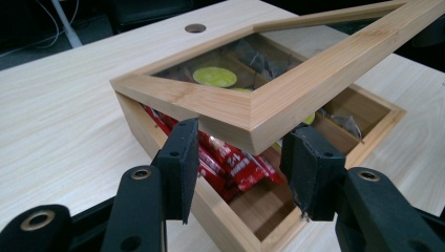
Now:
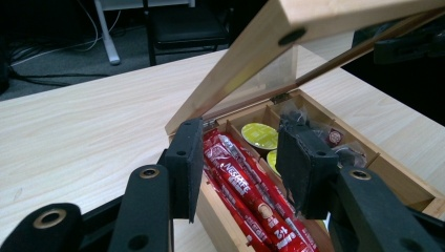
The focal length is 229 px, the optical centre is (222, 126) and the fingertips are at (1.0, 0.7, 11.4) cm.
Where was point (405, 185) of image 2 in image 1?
[365, 106]
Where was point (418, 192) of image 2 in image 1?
[376, 110]
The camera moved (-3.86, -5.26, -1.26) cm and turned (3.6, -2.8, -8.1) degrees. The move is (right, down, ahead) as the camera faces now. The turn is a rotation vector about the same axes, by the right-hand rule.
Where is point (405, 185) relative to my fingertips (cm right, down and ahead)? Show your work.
Match in image 1: (365, 106)
Lens distortion: small
Corrected for the turn = (365, 106) rotated by (-3.6, 2.8, 8.1) degrees = (381, 142)
Disparity in y = 142 - 185 = -43 px
Pixels from centre = 142 - 126 = 16 px
Depth = (focal length · move down - pixels from centre · move ahead) / disparity = (229 · (-5.26) - 16 · (-1.26)) / (-43) = (-1204.54 - (-20.16)) / (-43) = -1184.38 / (-43) = 27.5 cm
Right of the camera ≈ 22.3 cm
Down from the camera ≈ 7.2 cm
From the fingertips = (right, down, depth) - fingertips = (22.3, 7.2, 27.5) - (1.0, 0.7, 11.4) = (21.3, 6.5, 16.1) cm
Between the fingers? no
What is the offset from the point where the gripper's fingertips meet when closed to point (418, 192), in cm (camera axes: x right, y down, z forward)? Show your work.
Match in image 1: (376, 110)
Lens distortion: small
Corrected for the turn = (376, 110) rotated by (-3.6, 2.8, 8.1) degrees = (393, 147)
Disparity in y = 147 - 192 = -45 px
Pixels from centre = 147 - 126 = 21 px
Depth = (focal length · move down - pixels from centre · move ahead) / disparity = (229 · (-5.26) - 21 · (-1.26)) / (-45) = (-1204.54 - (-26.46)) / (-45) = -1178.08 / (-45) = 26.2 cm
Right of the camera ≈ 22.7 cm
Down from the camera ≈ 7.8 cm
From the fingertips = (right, down, depth) - fingertips = (22.7, 7.8, 26.2) - (1.0, 0.7, 11.4) = (21.7, 7.1, 14.8) cm
Between the fingers? no
